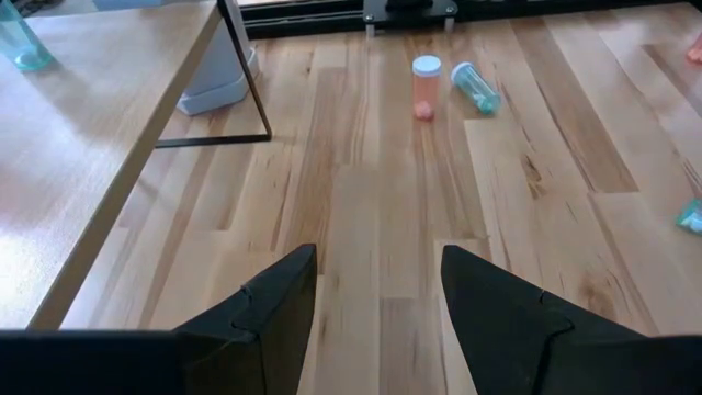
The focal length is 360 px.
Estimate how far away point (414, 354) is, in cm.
23.8
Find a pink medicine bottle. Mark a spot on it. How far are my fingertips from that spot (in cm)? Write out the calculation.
Where the fingertips would meet: pixel (386, 262), depth ≈ 11.0 cm
Pink medicine bottle: pixel (428, 64), depth ≈ 33.6 cm
Ahead = object depth - fingertip depth = 33.6 - 11.0 = 22.6 cm
Right of the fingertips ≈ 6.1 cm
Down from the fingertips ≈ -14.8 cm
Straight-line distance = √(ahead² + right² + down²) = √(22.6² + 6.1² + (-14.8)²) = 27.7 cm
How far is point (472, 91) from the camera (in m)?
0.381
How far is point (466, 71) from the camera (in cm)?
38.6
